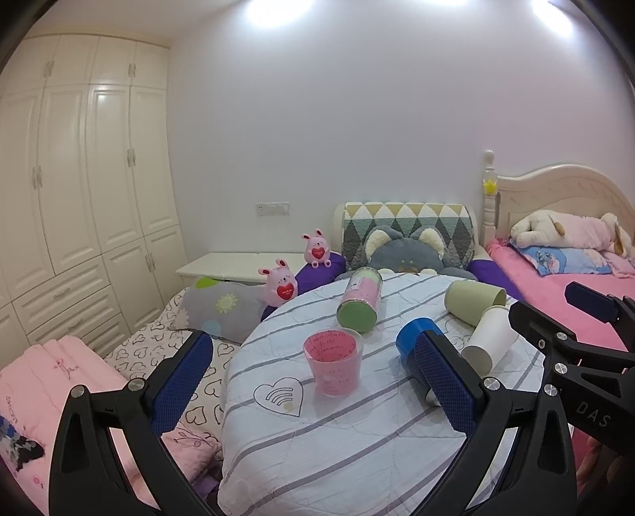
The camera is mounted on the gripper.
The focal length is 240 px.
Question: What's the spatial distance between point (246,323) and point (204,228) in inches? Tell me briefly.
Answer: It comes to 43.0 in.

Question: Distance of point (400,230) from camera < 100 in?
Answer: Yes

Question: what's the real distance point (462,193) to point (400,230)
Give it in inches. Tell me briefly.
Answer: roughly 17.9 in

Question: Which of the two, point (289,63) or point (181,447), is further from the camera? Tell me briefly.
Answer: Point (289,63), I'd say.

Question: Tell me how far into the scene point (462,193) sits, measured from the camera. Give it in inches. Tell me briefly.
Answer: Maybe 44.2 in.

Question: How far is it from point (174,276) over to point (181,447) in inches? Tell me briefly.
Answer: Straight line: 67.6 in.

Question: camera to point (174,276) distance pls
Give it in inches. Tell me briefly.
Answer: Close to 74.1 in.

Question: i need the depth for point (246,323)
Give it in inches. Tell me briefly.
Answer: I'd estimate 41.6 in.

